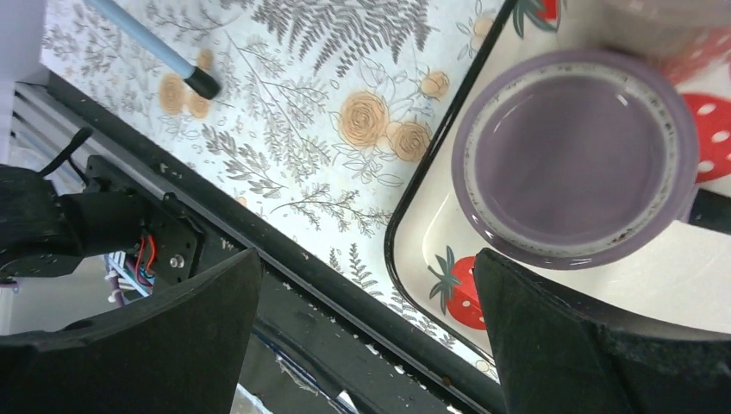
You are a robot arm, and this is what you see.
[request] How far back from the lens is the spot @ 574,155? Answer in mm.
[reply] Approximately 135 mm.
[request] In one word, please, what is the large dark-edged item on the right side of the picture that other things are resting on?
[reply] Tray
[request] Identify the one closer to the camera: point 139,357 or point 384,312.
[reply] Point 139,357.
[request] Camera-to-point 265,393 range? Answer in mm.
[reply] Approximately 337 mm.
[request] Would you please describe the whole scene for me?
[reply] Two dark gripper fingers reach in from the bottom of the view, over a table covered with a cloth printed with ferns and flowers. On the right is a pale, dark-edged tray decorated with red strawberries, holding a round purple dish and a blurry pinkish item near the top corner. On the left there are a light blue rod with a black end and some dark equipment with wires beyond the table edge.
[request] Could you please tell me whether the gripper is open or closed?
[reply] The gripper is open.
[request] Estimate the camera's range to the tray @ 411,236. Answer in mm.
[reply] Approximately 253 mm.
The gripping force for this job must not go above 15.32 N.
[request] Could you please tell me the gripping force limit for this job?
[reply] 15.32 N
